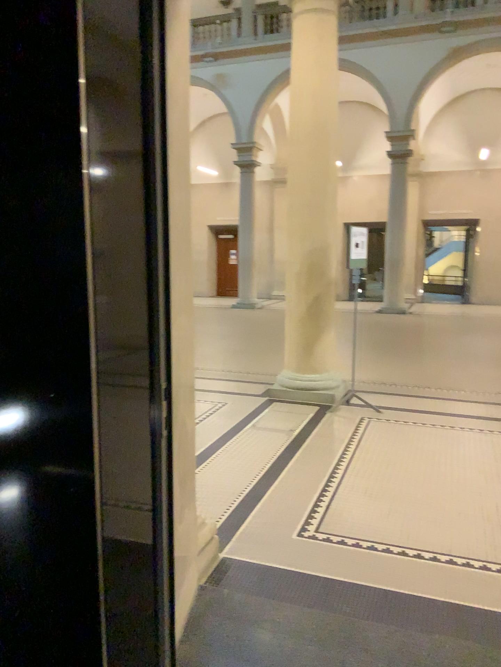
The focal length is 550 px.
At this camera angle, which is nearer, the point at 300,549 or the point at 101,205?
the point at 101,205

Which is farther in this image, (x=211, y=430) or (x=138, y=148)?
(x=211, y=430)

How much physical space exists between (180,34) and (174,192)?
58 cm

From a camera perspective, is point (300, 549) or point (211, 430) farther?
point (211, 430)

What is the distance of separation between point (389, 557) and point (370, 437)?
1863mm

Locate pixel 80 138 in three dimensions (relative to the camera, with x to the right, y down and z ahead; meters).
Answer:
(-0.43, -0.48, 1.42)

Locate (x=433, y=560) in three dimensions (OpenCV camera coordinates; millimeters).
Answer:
(920, 1173, 2777)

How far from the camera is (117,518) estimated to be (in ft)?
9.93

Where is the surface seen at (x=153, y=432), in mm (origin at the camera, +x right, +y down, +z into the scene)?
(-317, 353, 1839)

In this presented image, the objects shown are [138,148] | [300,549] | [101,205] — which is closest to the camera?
[101,205]

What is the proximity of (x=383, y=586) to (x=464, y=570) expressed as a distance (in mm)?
435

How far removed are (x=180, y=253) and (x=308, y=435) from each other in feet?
9.37

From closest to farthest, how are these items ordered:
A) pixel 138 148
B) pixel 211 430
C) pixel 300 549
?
1. pixel 138 148
2. pixel 300 549
3. pixel 211 430

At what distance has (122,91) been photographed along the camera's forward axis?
1.61m

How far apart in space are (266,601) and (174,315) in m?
1.34

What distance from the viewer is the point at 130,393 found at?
1719 mm

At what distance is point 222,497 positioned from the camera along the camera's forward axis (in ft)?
11.5

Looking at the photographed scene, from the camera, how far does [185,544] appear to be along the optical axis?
91.8 inches

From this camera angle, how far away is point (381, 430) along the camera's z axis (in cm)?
484

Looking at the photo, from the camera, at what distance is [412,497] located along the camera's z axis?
138 inches

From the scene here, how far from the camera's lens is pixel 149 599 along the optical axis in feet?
6.36

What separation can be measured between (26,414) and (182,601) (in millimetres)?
1260

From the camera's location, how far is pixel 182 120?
7.16 feet
